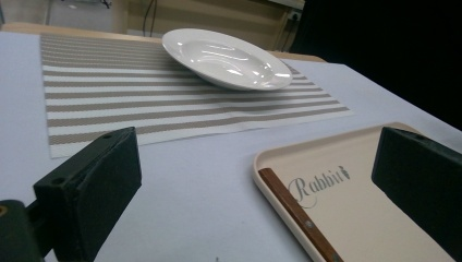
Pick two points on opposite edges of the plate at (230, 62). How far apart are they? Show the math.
True span: about 20.0 cm
Opposite edges: (162, 40), (289, 82)
Apparent span = sqrt((289 - 162)^2 + (82 - 40)^2) = 134 px
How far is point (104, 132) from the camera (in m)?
0.214
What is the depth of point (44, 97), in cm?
22.6
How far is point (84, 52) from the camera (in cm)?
32.0
